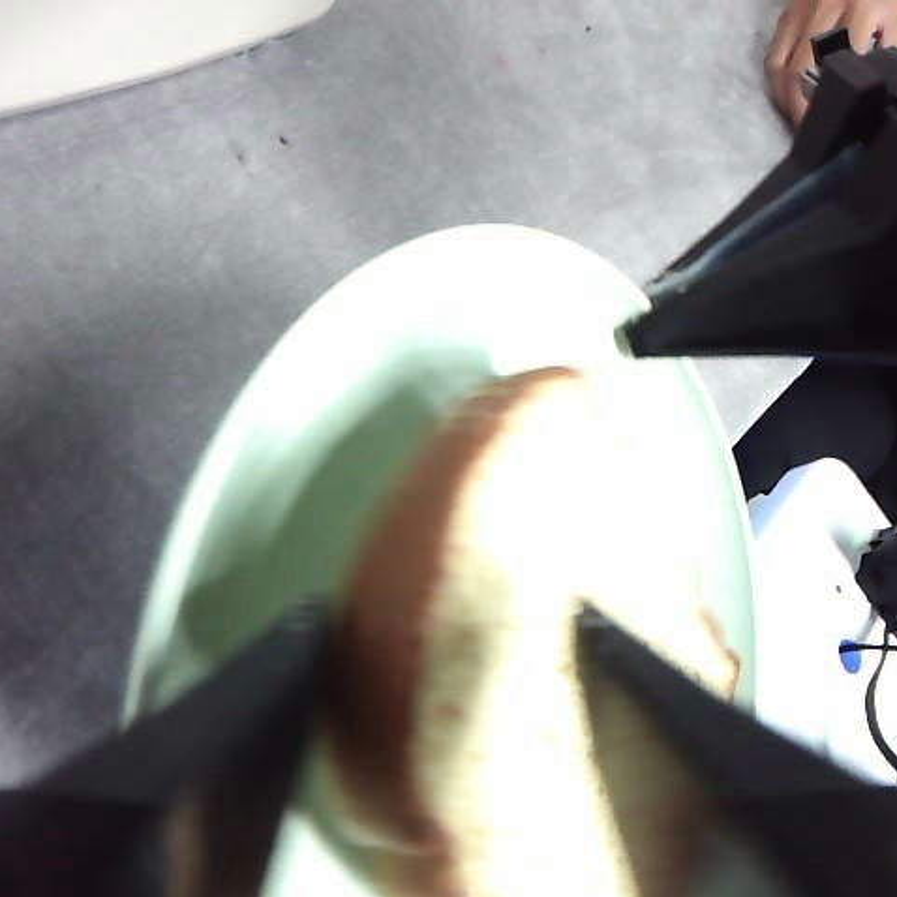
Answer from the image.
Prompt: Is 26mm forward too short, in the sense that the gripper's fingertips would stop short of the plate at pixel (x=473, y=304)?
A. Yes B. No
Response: A

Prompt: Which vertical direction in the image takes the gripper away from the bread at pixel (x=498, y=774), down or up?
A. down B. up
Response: B

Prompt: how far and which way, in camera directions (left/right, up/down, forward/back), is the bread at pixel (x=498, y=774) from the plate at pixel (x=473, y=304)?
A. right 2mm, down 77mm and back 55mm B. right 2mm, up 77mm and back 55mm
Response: A

